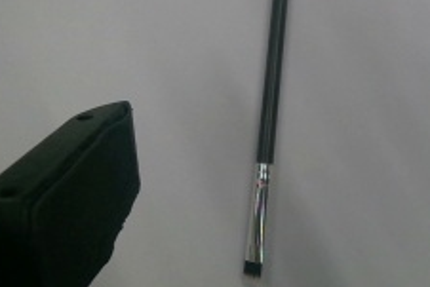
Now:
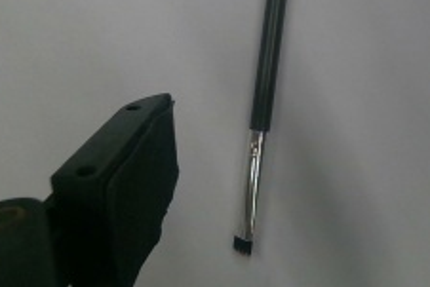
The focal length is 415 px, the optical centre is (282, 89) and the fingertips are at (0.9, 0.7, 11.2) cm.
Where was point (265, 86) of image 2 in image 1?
[268, 123]
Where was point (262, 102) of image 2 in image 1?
[266, 139]
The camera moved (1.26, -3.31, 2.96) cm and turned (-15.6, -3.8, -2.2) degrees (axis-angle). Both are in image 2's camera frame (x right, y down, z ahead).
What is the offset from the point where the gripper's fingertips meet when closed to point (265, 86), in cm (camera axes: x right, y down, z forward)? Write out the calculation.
Match in image 1: (268, 123)
Lens distortion: small
With the camera's turn undone = (268, 123) rotated by (15.6, 3.8, 2.2) degrees = (297, 9)
Parallax in y = 9 - 86 = -77 px
Pixels from centre = 9 - 89 = -80 px
Depth = (focal length * move down - pixels from centre * move ahead) / parallax = (415 * (-3.31) - (-80) * 2.96) / (-77) = (-1373.65 - (-236.8)) / (-77) = -1136.85 / (-77) = 14.8 cm
Right of the camera = (x - centre x) * depth / focal length = (265 - 282) * 14.8 / 415 = -0.6 cm
Down from the camera = (y - centre y) * depth / focal length = (86 - 89) * 14.8 / 415 = -0.1 cm
From the fingertips = (right, down, depth) - fingertips = (-0.6, -0.1, 14.8) - (0.9, 0.7, 11.2) = (-1.5, -0.8, 3.6) cm
Is that point where the fingertips would close? no
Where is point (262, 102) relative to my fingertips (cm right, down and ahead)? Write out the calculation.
Match in image 1: (266, 139)
Lens distortion: small
With the camera's turn undone = (266, 139) rotated by (15.6, 3.8, 2.2) degrees = (294, 25)
Parallax in y = 25 - 102 = -77 px
Pixels from centre = 25 - 89 = -64 px
Depth = (focal length * move down - pixels from centre * move ahead) / parallax = (415 * (-3.31) - (-64) * 2.96) / (-77) = (-1373.65 - (-189.44)) / (-77) = -1184.21 / (-77) = 15.4 cm
Right of the camera = (x - centre x) * depth / focal length = (262 - 282) * 15.4 / 415 = -0.7 cm
Down from the camera = (y - centre y) * depth / focal length = (102 - 89) * 15.4 / 415 = 0.5 cm
From the fingertips = (right, down, depth) - fingertips = (-0.7, 0.5, 15.4) - (0.9, 0.7, 11.2) = (-1.6, -0.2, 4.2) cm
Is that point where the fingertips would close? no
